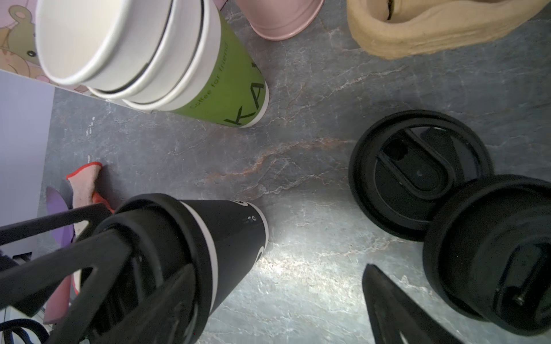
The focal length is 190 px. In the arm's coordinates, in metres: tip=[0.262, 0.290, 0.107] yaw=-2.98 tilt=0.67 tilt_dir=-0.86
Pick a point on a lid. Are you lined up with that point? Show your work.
Lid: pixel (419, 153)
Going straight down, the gripper lands at: (316, 234)
Gap right in the picture ≈ 0.077 m
Gap up in the picture ≈ 0.063 m
Picture right, in the arm's axes = (cos(yaw), sin(yaw)) = (cos(-2.98), sin(-2.98)) = (-0.987, -0.161)
Picture up, in the arm's axes = (-sin(yaw), cos(yaw)) = (0.161, -0.987)
Move = gap right × picture right + gap up × picture up = 0.077 × (-0.987, -0.161) + 0.063 × (0.161, -0.987) = (-0.066, -0.075) m
Goal = tip + move = (0.262, 0.290) + (-0.066, -0.075) = (0.196, 0.215) m
Length of the move = √((-0.066)² + (-0.075)²) = 0.100 m
Lined up (within 0.02 m)? 0.100 ≥ 0.02, so no
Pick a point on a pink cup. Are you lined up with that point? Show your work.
Pink cup: pixel (278, 18)
Going straight down, the gripper lands at: (316, 234)
Gap right in the picture ≈ -0.027 m
Gap up in the picture ≈ 0.188 m
Picture right, in the arm's axes = (cos(yaw), sin(yaw)) = (cos(-2.98), sin(-2.98)) = (-0.987, -0.161)
Picture up, in the arm's axes = (-sin(yaw), cos(yaw)) = (0.161, -0.987)
Move = gap right × picture right + gap up × picture up = -0.027 × (-0.987, -0.161) + 0.188 × (0.161, -0.987) = (0.057, -0.181) m
Goal = tip + move = (0.262, 0.290) + (0.057, -0.181) = (0.319, 0.109) m
Length of the move = √(0.057² + (-0.181)²) = 0.190 m
Lined up (within 0.02 m)? 0.190 ≥ 0.02, so no
